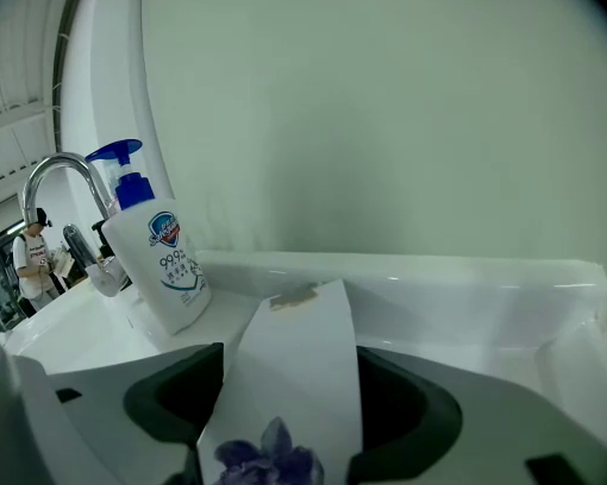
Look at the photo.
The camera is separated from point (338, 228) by 328 millimeters.
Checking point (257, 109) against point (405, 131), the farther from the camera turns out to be point (257, 109).
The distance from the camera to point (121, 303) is 211 millimeters.
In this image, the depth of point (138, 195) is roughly 109 millimeters.
